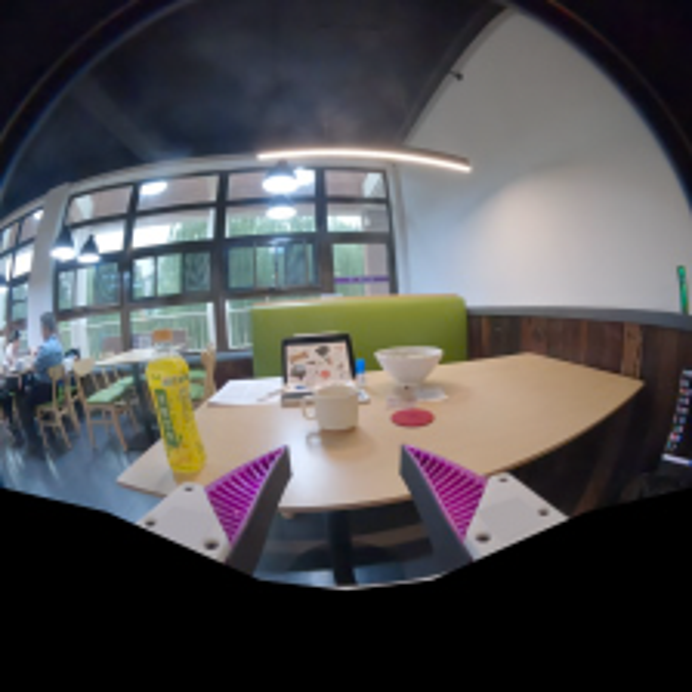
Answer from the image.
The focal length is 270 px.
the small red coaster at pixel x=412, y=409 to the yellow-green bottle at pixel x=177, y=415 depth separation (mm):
259
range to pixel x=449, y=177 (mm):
1748
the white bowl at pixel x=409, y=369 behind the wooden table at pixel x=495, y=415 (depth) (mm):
244
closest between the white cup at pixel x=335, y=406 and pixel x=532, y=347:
white cup at pixel x=335, y=406
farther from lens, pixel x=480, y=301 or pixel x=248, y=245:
pixel x=248, y=245
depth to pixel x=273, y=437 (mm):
488
